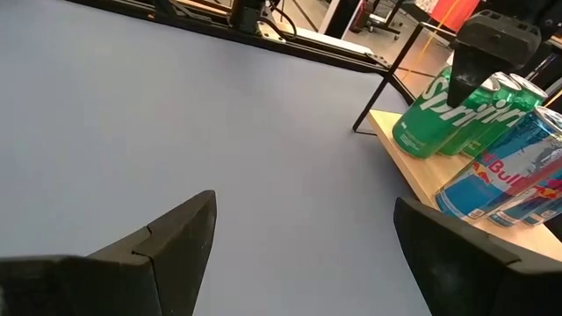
Query: Is 120 millimetres of forward travel enough to carry the fingertips beyond the point where they line up with the green canned beverage near (480, 97)?
Result: no
Query: With a reach of 600 millimetres from the fingertips, would the gripper be able to touch the green Sprite can near (432, 121) without moving the arm?
Result: yes
Query: In the camera image, which side of the gripper is the green canned beverage near (480, 97) on: left or right?
Result: right
